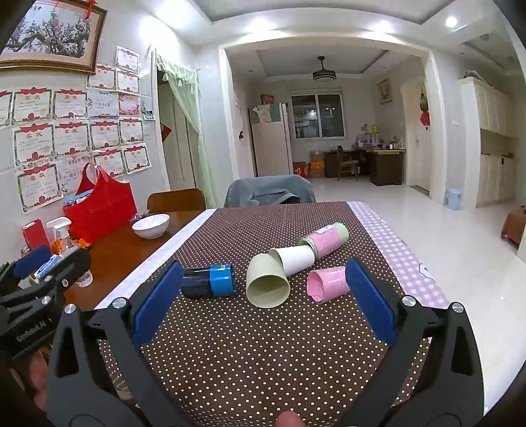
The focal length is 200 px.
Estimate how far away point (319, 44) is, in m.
2.114
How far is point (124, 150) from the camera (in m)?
1.140
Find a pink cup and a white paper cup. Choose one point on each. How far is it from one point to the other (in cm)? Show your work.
Pink cup: pixel (325, 285), depth ≈ 31.5 cm
White paper cup: pixel (295, 258), depth ≈ 41.3 cm
Difference across the image ≈ 4.6 cm
Depth difference = 41.3 - 31.5 = 9.8 cm
Straight-line distance = √(difference across the image² + depth difference²) = √(4.6² + 9.8²) = 10.8 cm
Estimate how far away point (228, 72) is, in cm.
230.8
